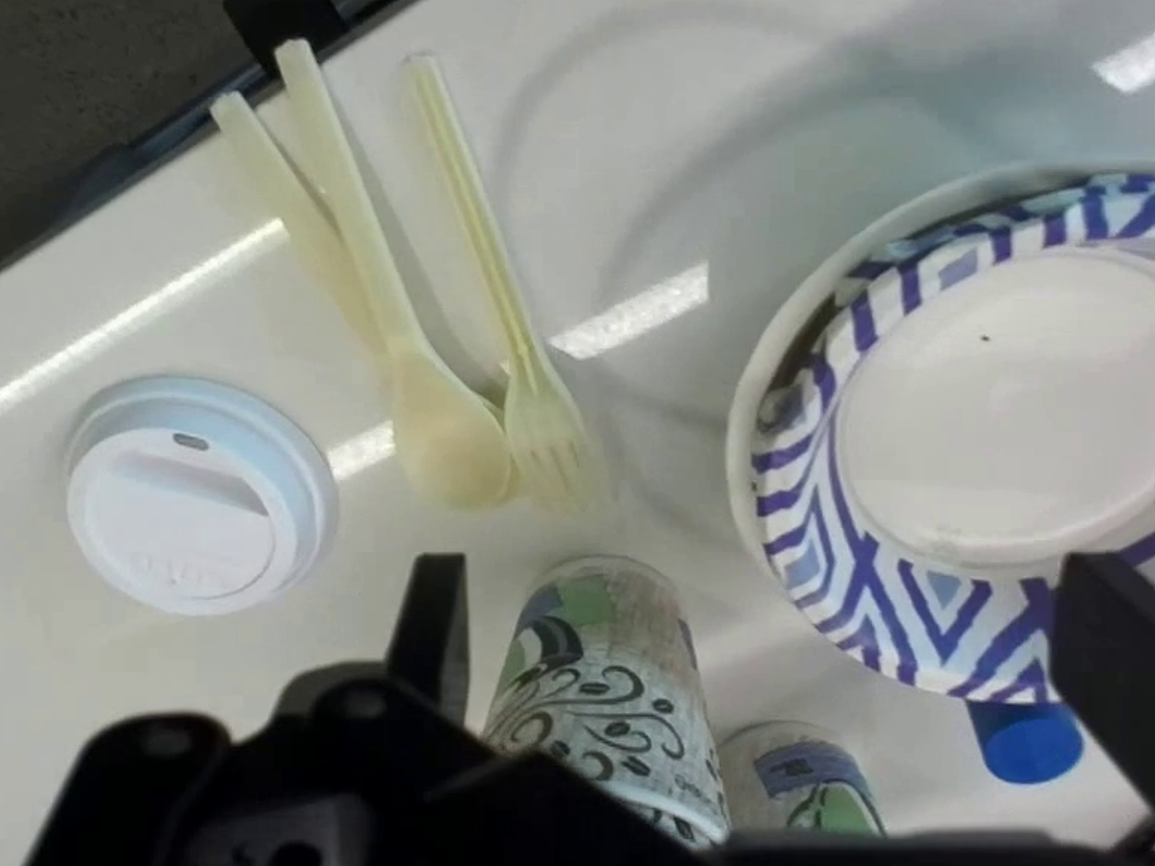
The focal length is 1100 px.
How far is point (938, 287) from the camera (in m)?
0.249
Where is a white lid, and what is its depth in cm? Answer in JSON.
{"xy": [201, 497], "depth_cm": 35.8}
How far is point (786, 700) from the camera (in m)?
0.415
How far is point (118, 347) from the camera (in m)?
0.351
